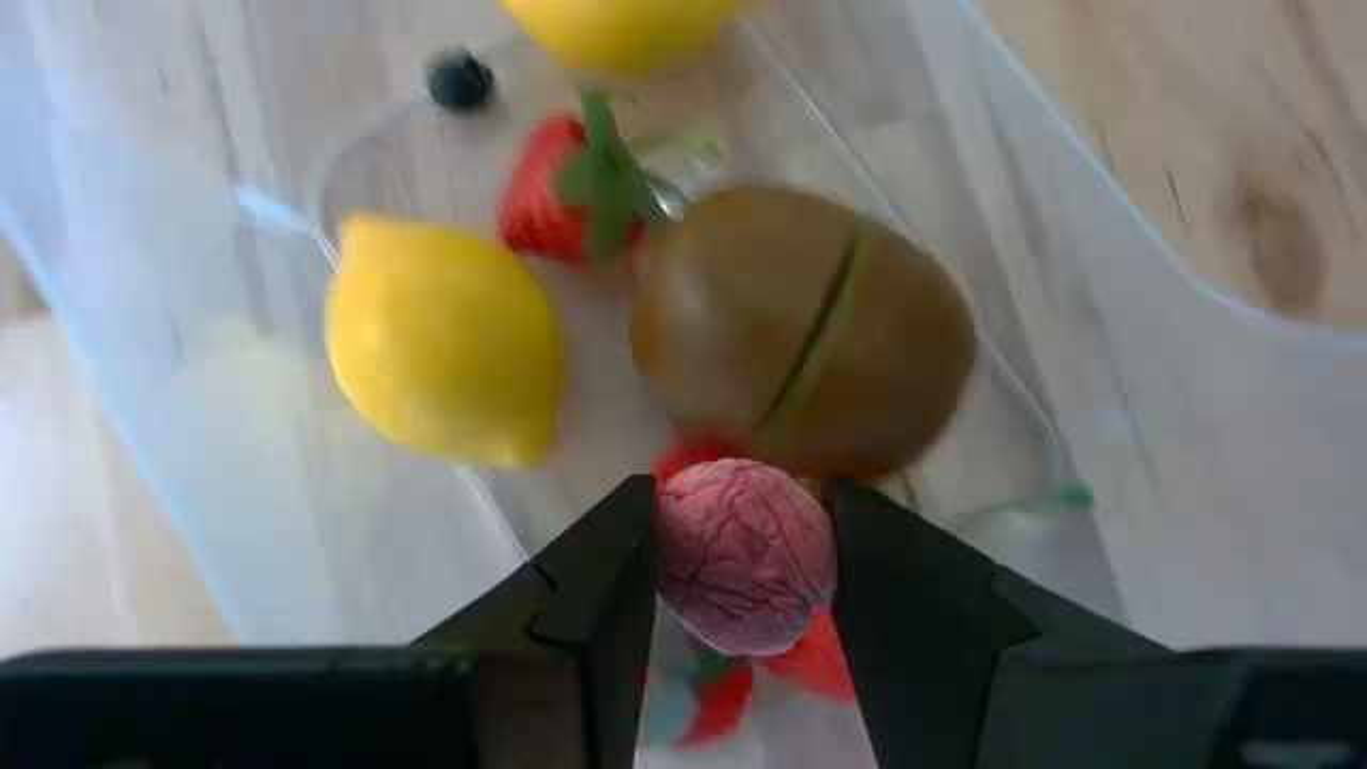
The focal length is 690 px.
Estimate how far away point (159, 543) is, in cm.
15.8
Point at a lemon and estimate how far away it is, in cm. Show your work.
Pixel: (438, 323)
Edge pixels: (325, 320), (562, 363)
Apparent span = sqrt((562 - 325)^2 + (363 - 320)^2) = 241 px
Physical span ≈ 4.5 cm
Depth = focal length * physical span / apparent span = 690 * 4.5 / 241 = 12.9 cm
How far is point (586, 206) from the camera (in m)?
0.143
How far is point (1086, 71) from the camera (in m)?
0.167
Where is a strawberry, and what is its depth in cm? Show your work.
Pixel: (577, 206)
Edge pixels: (498, 222), (632, 156)
Apparent span = sqrt((632 - 498)^2 + (222 - 156)^2) = 149 px
Physical span ≈ 3.2 cm
Depth = focal length * physical span / apparent span = 690 * 3.2 / 149 = 14.8 cm
